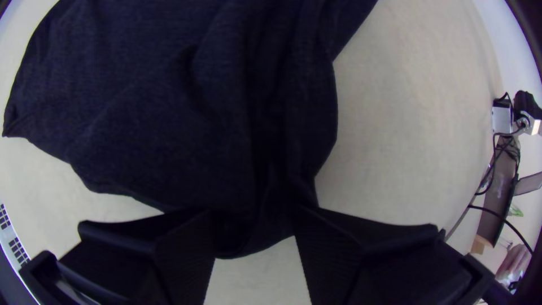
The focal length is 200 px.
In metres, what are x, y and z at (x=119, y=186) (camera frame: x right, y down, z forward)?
(-0.084, 0.018, 0.095)

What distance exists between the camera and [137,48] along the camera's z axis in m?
0.09

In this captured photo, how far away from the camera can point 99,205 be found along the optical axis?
0.11 metres

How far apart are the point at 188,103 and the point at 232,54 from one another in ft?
0.11

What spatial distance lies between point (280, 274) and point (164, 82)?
0.16 meters

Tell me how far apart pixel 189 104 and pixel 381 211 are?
0.17m

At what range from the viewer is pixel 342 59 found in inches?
4.42

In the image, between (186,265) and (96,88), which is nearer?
(186,265)

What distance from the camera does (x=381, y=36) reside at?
0.11 metres

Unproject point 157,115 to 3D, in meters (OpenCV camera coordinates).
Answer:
(-0.053, -0.022, 0.092)

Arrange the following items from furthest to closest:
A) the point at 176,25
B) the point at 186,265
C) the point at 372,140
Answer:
the point at 372,140 → the point at 176,25 → the point at 186,265

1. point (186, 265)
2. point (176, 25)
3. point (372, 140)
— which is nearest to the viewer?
point (186, 265)

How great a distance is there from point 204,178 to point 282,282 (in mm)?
116

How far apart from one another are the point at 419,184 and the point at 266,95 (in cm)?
16.7

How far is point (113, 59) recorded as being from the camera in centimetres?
9.3

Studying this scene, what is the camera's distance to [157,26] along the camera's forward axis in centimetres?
9.2

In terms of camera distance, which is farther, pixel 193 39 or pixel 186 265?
pixel 193 39

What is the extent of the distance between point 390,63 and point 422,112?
0.183 feet

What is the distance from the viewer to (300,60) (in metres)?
0.10

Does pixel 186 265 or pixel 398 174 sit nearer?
pixel 186 265

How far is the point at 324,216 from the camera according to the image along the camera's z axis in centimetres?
7.1

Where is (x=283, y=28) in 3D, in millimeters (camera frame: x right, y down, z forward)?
(16, -78, 99)

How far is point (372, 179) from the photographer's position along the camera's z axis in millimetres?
131
